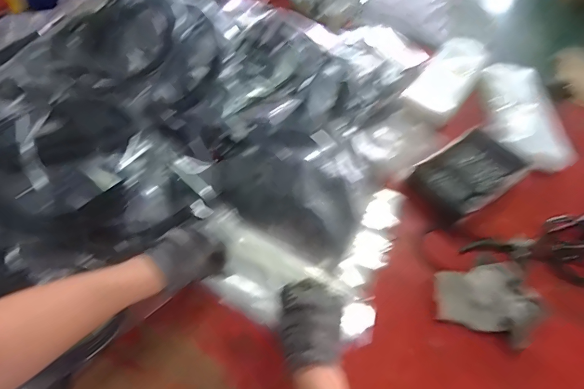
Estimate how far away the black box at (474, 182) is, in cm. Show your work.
Edge pixels: (423, 202), (507, 148)
True size ≈ 18.6 cm
Size in the image = √((507 - 423)² + (202 - 148)²) = 100 px
Focal length ≈ 380 px
Depth = focal length · true size / size in the image = 380 · 18.6 / 100 = 70.7 cm
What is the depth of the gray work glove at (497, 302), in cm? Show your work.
Edge pixels: (435, 309), (547, 310)
True size ≈ 16.9 cm
Size in the image = √((547 - 435)² + (310 - 309)²) = 112 px
Depth = focal length · true size / size in the image = 380 · 16.9 / 112 = 57.3 cm
